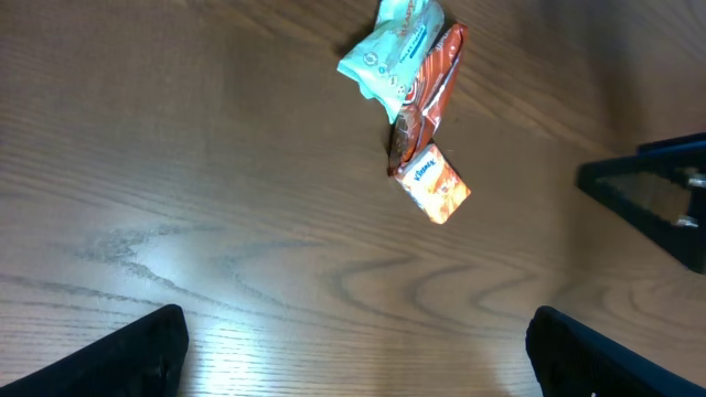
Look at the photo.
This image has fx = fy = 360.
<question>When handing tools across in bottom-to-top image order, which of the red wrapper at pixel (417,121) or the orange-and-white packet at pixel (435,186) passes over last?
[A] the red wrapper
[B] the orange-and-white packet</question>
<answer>[A]</answer>
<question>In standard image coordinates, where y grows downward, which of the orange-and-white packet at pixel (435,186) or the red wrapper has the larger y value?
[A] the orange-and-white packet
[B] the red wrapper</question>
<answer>[A]</answer>
